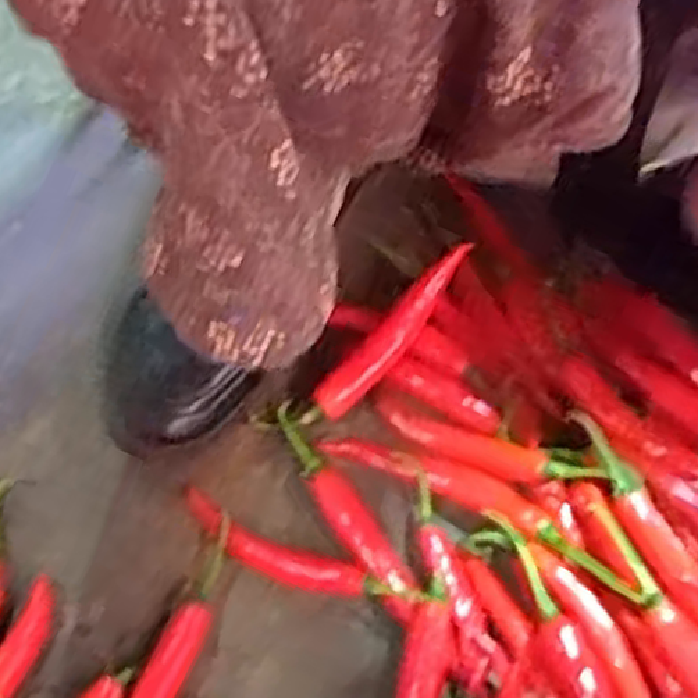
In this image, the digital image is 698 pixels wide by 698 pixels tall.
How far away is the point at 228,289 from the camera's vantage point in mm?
279

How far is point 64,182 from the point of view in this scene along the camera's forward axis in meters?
0.654

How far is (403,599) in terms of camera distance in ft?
1.707

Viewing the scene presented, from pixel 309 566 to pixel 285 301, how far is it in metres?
0.248

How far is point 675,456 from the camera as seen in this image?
550 millimetres

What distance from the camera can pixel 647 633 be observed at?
1.674ft

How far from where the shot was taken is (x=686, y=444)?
552 mm

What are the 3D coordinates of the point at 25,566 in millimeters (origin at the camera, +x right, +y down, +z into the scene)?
(-171, 115, 529)

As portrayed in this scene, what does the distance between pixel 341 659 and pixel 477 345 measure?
184mm

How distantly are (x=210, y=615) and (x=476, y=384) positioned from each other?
0.189m

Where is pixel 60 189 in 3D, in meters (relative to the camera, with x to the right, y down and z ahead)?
(-0.192, -0.106, 0.652)

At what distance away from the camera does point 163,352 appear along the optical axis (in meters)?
0.558

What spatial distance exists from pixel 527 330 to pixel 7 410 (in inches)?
11.73

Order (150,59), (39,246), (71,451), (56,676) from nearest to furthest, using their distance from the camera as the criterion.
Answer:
(150,59) → (56,676) → (71,451) → (39,246)

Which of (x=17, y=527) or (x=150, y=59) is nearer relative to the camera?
(x=150, y=59)

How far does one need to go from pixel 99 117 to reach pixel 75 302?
0.447 ft

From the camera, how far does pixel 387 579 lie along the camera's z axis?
1.720 ft

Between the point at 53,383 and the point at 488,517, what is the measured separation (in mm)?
252

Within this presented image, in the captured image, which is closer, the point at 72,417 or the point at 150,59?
the point at 150,59

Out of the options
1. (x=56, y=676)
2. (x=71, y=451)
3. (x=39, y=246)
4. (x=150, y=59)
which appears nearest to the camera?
(x=150, y=59)

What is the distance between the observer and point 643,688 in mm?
510

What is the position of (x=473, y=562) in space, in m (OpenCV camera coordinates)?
(0.059, 0.106, 0.538)

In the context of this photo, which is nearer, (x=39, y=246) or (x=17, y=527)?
(x=17, y=527)
